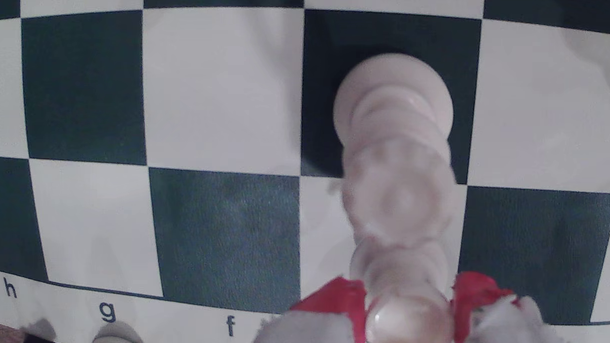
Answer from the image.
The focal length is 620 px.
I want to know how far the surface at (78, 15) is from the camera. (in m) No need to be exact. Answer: 0.13 meters.
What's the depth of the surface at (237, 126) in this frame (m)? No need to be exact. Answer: 0.13 meters.
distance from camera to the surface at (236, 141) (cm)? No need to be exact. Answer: 13 centimeters.
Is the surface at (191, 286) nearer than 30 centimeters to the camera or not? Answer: Yes.
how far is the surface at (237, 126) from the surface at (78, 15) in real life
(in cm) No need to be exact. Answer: 5 centimeters.
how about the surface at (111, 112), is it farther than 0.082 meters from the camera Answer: Yes.
